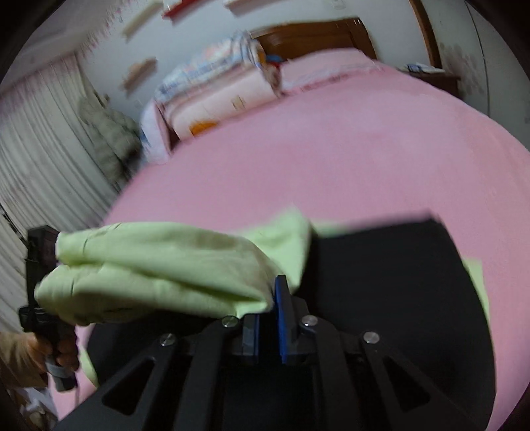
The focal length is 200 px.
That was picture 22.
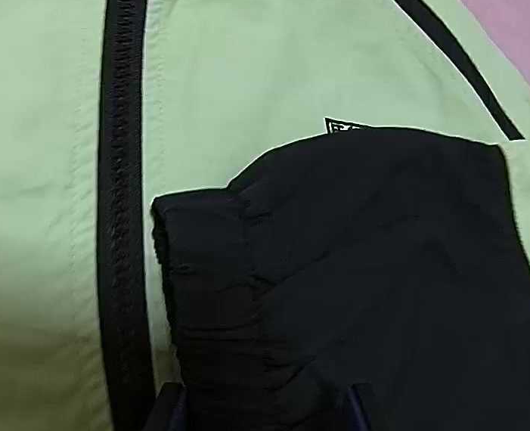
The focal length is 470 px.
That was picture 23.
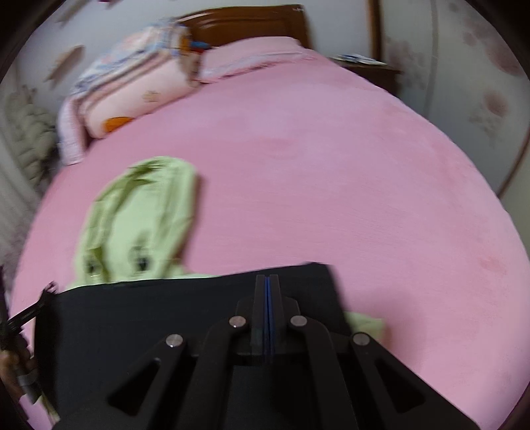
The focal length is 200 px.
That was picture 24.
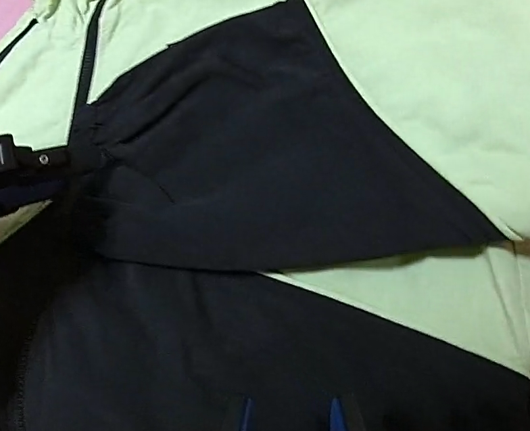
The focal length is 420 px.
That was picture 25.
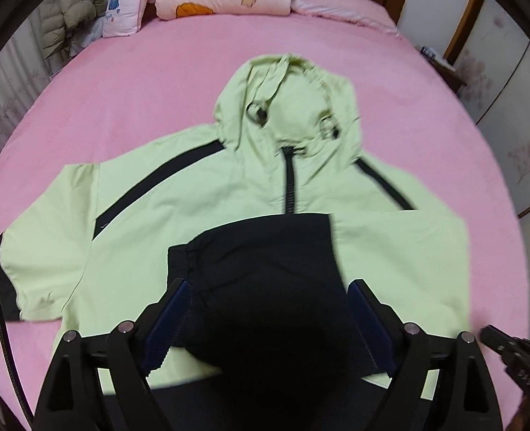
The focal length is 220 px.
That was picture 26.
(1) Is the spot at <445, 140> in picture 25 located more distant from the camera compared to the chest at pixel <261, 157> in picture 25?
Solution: Nope
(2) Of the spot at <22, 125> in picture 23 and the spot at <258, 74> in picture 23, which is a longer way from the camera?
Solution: The spot at <258, 74> in picture 23
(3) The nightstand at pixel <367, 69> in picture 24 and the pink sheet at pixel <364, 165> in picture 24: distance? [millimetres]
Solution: 1171 mm
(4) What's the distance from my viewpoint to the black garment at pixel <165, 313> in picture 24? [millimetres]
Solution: 188 mm
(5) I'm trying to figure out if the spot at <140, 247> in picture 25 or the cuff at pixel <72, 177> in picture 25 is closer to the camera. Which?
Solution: The spot at <140, 247> in picture 25
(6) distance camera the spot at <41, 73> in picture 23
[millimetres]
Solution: 124 mm
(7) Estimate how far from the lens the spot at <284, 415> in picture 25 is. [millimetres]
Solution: 158 mm
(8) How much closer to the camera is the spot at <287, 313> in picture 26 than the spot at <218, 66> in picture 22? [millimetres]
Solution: 549 mm
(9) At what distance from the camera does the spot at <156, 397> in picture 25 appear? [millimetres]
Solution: 180 mm
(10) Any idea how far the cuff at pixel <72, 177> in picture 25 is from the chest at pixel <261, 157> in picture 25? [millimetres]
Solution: 133 mm
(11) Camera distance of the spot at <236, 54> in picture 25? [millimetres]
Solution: 236 mm
